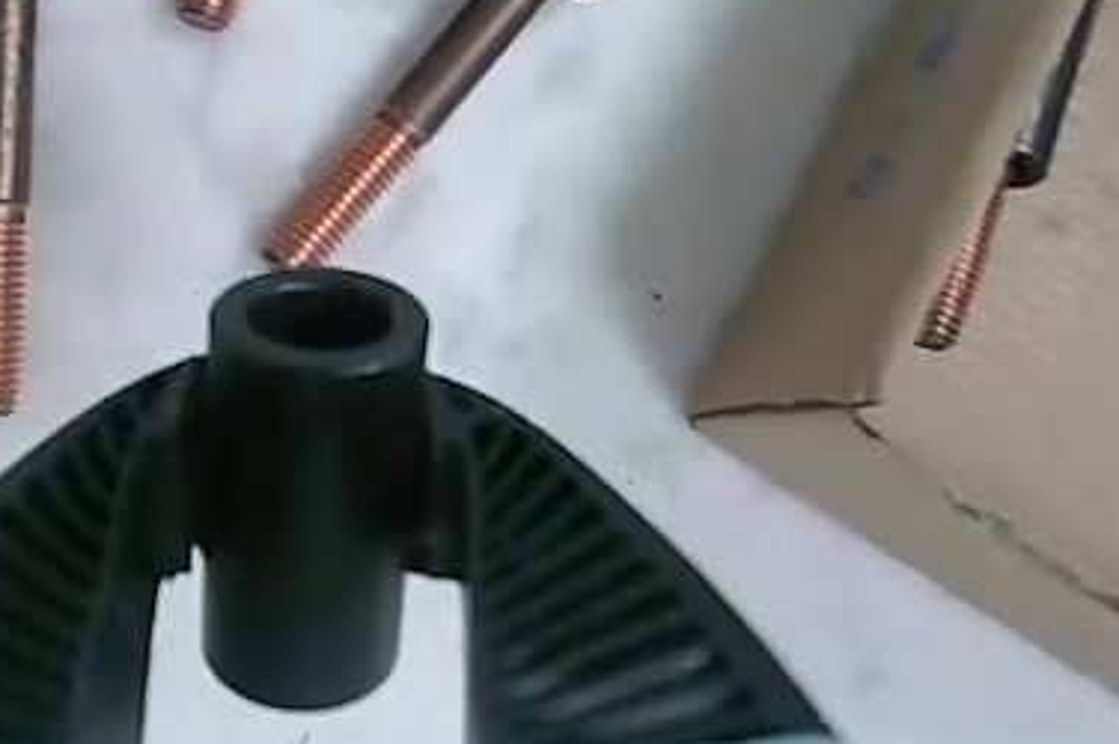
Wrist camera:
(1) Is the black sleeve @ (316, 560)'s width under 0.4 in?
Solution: no
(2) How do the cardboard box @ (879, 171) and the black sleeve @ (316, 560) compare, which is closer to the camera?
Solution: the black sleeve
